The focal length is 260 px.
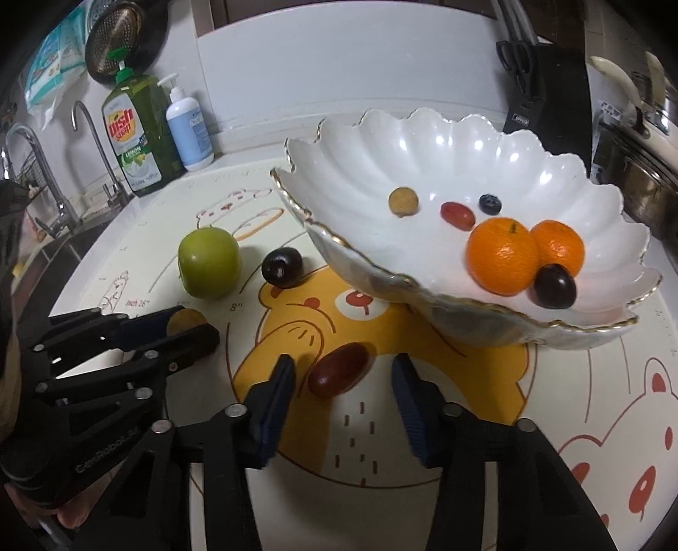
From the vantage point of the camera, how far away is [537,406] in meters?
0.102

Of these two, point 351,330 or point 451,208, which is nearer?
point 351,330

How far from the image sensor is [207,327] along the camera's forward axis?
13.3cm

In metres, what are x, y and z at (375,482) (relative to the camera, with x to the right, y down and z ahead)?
(0.015, 0.085, 0.093)

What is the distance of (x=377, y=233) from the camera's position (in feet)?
0.610

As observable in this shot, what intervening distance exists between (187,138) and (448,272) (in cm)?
43.3

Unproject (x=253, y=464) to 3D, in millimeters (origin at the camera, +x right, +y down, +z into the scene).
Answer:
(-27, 52, 63)

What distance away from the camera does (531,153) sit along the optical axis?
0.195m

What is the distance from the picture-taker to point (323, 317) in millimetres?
154

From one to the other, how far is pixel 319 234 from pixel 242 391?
9.4cm

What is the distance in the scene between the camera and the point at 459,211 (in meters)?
0.176

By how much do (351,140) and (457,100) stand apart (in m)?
0.275

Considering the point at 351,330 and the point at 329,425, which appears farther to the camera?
the point at 351,330

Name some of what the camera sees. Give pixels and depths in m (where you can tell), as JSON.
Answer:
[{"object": "sink taps", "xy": [51, 179]}, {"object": "small brown fruit", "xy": [403, 201], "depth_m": 0.186}, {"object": "white scalloped bowl", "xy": [381, 140], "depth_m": 0.236}, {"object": "dark red oblong fruit", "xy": [337, 370], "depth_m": 0.115}, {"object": "blueberry", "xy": [490, 203], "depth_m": 0.187}, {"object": "dark plum", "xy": [554, 285], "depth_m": 0.110}]

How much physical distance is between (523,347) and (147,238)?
373 millimetres

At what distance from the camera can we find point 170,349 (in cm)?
11.0

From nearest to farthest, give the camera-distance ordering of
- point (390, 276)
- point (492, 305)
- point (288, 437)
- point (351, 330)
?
point (492, 305) → point (390, 276) → point (288, 437) → point (351, 330)

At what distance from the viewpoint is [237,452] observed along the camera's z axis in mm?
60
